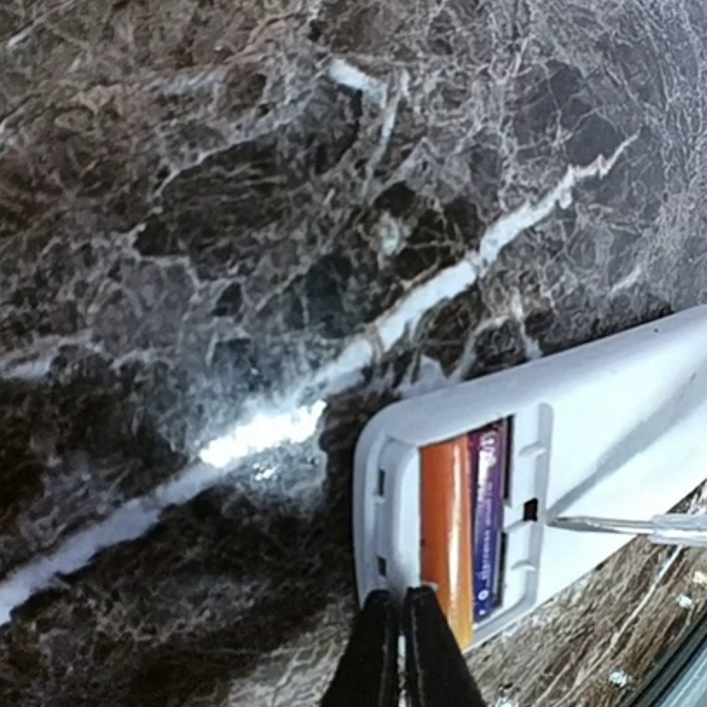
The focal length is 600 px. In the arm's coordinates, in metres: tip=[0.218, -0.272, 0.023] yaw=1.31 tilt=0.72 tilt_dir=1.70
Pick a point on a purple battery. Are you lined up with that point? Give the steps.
Purple battery: at (489, 441)
Spot straight below the gripper: (356, 578)
Gap right in the picture ≈ 0.018 m
Gap up in the picture ≈ 0.029 m
Picture right, in the arm's axes = (cos(yaw), sin(yaw)) = (cos(1.31), sin(1.31)) = (0.258, 0.966)
Picture up, in the arm's axes = (-sin(yaw), cos(yaw)) = (-0.966, 0.258)
Move = gap right · picture right + gap up · picture up = 0.018 · (0.258, 0.966) + 0.029 · (-0.966, 0.258) = (-0.023, 0.025) m
New position = tip + move = (0.218, -0.272) + (-0.023, 0.025) = (0.195, -0.247) m
Length of the move = √((-0.023)² + 0.025²) = 0.034 m
Lined up (within 0.02 m)? 0.034 ≥ 0.02, so no
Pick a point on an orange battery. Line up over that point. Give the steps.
Orange battery: at (446, 460)
Spot straight below the gripper: (356, 578)
Gap right in the picture ≈ 0.008 m
Gap up in the picture ≈ 0.028 m
Picture right, in the arm's axes = (cos(yaw), sin(yaw)) = (cos(1.31), sin(1.31)) = (0.258, 0.966)
Picture up, in the arm's axes = (-sin(yaw), cos(yaw)) = (-0.966, 0.258)
Move = gap right · picture right + gap up · picture up = 0.008 · (0.258, 0.966) + 0.028 · (-0.966, 0.258) = (-0.025, 0.015) m
New position = tip + move = (0.218, -0.272) + (-0.025, 0.015) = (0.193, -0.257) m
Length of the move = √((-0.025)² + 0.015²) = 0.029 m
Already lined up (within 0.02 m)? 0.029 ≥ 0.02, so no
